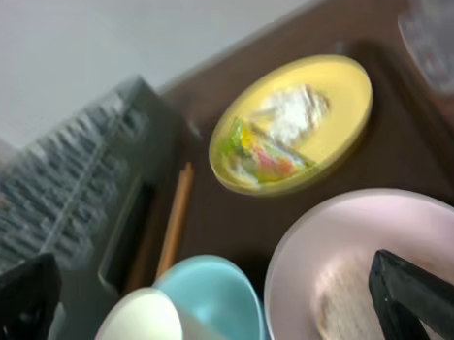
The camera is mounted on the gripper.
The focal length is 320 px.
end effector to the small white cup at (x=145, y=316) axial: 2.6 inches
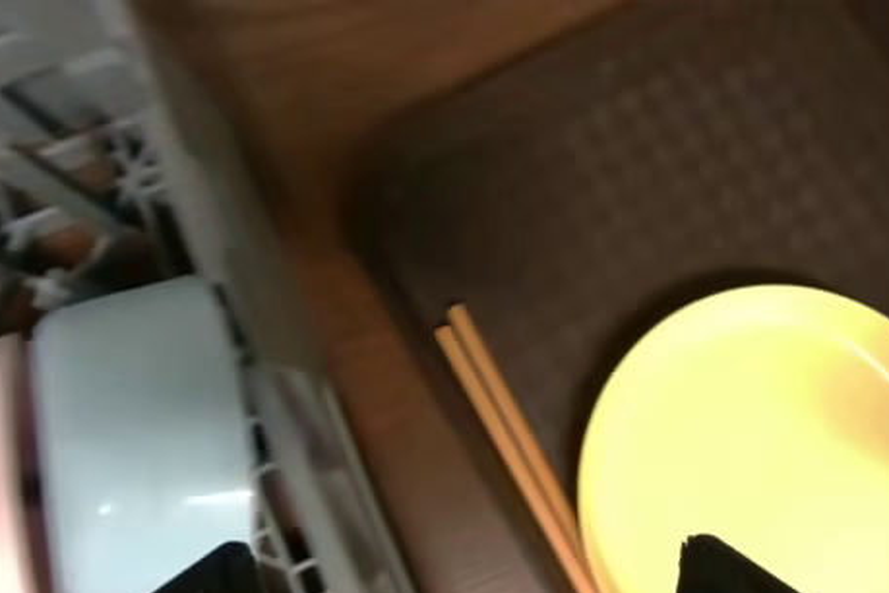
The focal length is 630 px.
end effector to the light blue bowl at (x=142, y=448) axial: 2.7 inches
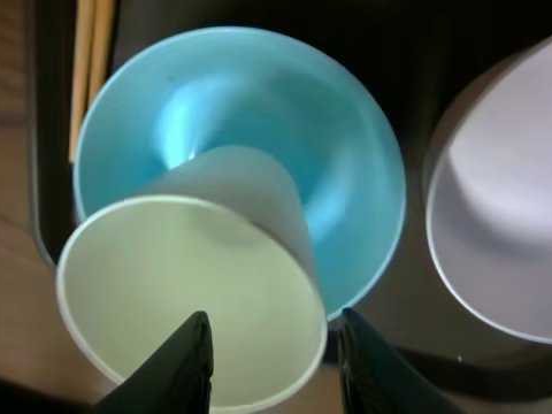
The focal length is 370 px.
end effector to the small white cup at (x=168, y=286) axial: 1.6 inches
